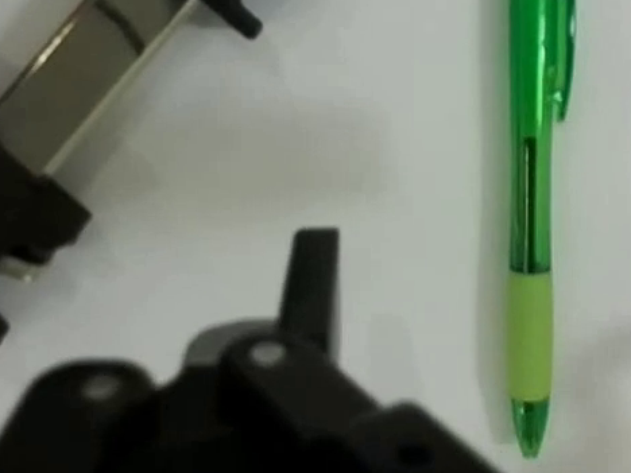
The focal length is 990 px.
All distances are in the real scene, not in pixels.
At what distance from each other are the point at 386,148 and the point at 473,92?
2.4 cm

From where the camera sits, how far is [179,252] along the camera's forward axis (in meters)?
0.227

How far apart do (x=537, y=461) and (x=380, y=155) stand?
0.088 meters

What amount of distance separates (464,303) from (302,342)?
0.380 feet

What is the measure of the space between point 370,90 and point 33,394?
0.124m

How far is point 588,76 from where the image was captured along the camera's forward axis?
22.1cm

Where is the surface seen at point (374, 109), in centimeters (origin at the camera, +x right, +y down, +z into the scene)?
(1.3, -2.9, 22.0)

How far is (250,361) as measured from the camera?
0.390 ft

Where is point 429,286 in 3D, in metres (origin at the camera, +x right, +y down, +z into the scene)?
(0.027, 0.012, 0.233)

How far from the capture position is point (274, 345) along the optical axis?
0.122 metres

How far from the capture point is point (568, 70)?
21.8cm

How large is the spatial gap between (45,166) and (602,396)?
142 mm

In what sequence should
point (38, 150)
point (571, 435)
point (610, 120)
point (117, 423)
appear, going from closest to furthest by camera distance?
point (117, 423) → point (38, 150) → point (610, 120) → point (571, 435)

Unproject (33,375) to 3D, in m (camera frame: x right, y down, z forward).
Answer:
(-0.064, 0.031, 0.234)

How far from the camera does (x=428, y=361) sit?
0.238 metres

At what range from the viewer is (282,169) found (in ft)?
0.732

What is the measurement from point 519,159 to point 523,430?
0.067 metres

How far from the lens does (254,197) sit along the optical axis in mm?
225

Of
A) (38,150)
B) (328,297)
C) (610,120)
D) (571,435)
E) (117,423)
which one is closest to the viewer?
(117,423)

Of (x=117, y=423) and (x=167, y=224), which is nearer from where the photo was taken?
(x=117, y=423)

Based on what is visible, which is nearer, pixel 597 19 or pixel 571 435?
pixel 597 19

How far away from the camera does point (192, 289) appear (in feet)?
0.754

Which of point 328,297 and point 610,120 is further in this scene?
point 610,120
